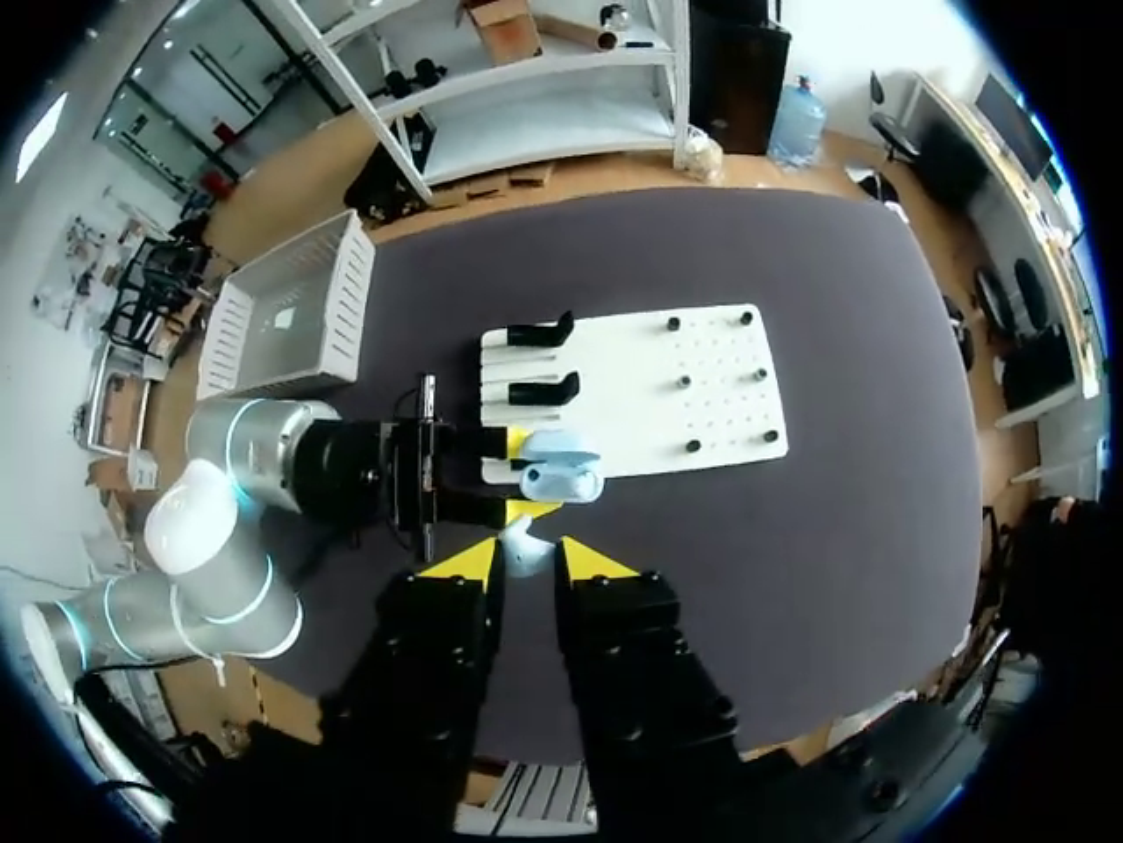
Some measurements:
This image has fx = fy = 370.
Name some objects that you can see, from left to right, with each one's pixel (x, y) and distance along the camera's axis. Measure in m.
1. white plastic basket: [288, 322]; 0.491 m
2. black handle: [520, 394]; 0.340 m
3. black handle: [523, 336]; 0.355 m
4. white metal shelf: [583, 122]; 1.234 m
5. white pegboard: [672, 390]; 0.333 m

